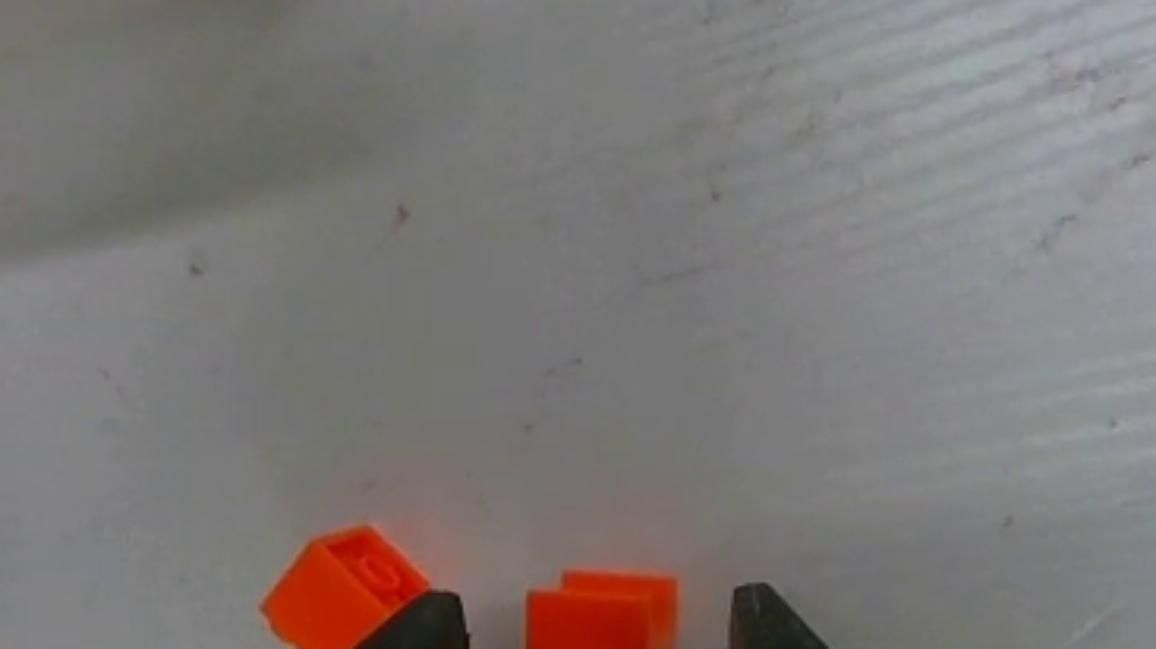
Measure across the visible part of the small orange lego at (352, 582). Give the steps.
Real span ≈ 1.9 cm
Edge pixels: (292, 643), (390, 545)
Span in the image = √((390 − 292)² + (643 − 545)²) = 139 px
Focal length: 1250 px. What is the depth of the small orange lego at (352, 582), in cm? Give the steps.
Depth = focal length × real span / span in the image = 1250 × 1.9 / 139 = 17.1 cm
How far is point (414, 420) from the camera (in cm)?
17.4
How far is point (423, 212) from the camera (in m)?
0.17
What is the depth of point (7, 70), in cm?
18.5
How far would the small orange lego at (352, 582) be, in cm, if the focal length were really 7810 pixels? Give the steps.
Depth = focal length × real span / span in the image = 7810 × 1.9 / 139 = 106.8 cm
